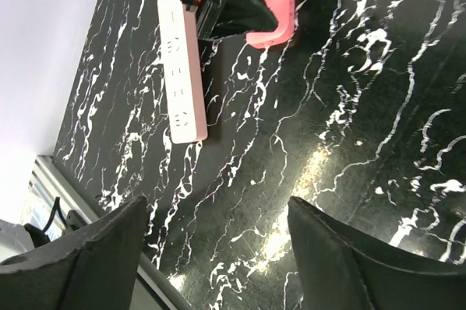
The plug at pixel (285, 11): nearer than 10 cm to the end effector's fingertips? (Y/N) N.
